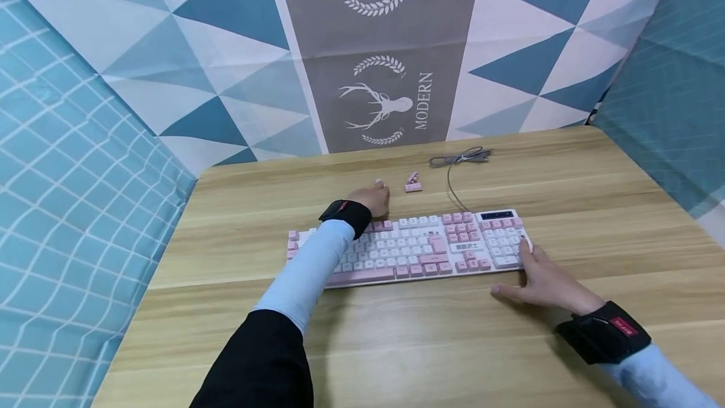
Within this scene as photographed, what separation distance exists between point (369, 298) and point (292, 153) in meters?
0.459

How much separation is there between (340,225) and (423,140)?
0.403m

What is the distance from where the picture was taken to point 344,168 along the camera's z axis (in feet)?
2.236

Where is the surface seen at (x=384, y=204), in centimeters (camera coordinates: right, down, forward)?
(3.9, 0.1, 51.3)

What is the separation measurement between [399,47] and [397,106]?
132mm

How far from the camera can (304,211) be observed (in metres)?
0.603

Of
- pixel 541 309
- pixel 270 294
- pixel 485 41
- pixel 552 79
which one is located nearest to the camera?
pixel 270 294

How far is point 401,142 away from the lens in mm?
698

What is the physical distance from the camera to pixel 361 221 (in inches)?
16.94

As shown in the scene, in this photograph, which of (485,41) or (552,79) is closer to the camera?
(485,41)

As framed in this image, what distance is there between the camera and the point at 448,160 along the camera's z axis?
645 mm

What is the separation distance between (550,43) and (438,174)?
32.7cm

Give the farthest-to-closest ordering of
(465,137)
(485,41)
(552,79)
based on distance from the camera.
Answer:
(465,137)
(552,79)
(485,41)

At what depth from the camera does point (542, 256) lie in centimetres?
44.9

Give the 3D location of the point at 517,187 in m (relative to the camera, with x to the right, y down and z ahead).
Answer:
(0.317, -0.038, 0.566)

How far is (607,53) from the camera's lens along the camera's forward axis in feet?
1.727

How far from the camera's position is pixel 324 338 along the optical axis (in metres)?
0.433

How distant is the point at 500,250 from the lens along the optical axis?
1.543 feet

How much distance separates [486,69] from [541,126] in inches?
10.08

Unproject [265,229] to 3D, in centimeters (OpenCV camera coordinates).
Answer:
(-20.0, 5.8, 58.2)

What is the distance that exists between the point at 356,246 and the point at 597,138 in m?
0.631

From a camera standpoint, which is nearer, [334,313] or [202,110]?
[334,313]

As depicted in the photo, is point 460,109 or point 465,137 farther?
point 465,137
